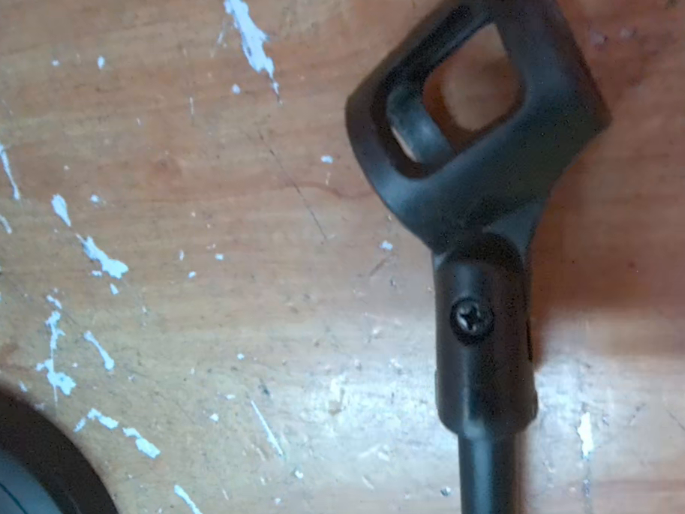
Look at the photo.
How far into the scene is the shaft at (487, 348), counting from the camera?
[1] 8.0 inches
[2] 1.2 inches
[3] 2.2 inches
[4] 4.2 inches
Answer: [4] 4.2 inches
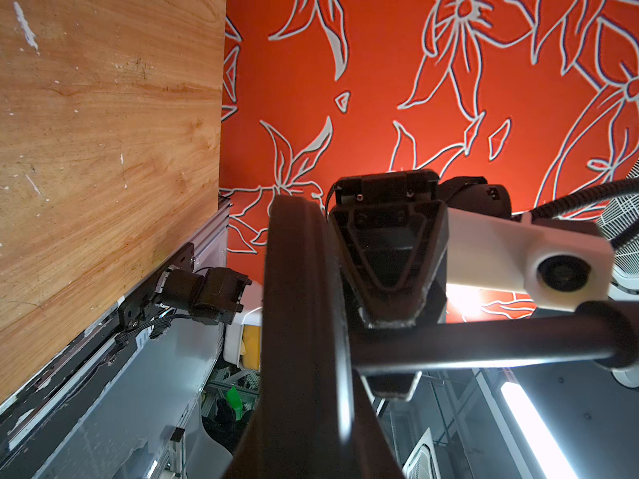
How far into the scene is the surface at (195, 155), counting from the camera?
[1] 39.5 inches
[2] 19.5 inches
Answer: [2] 19.5 inches
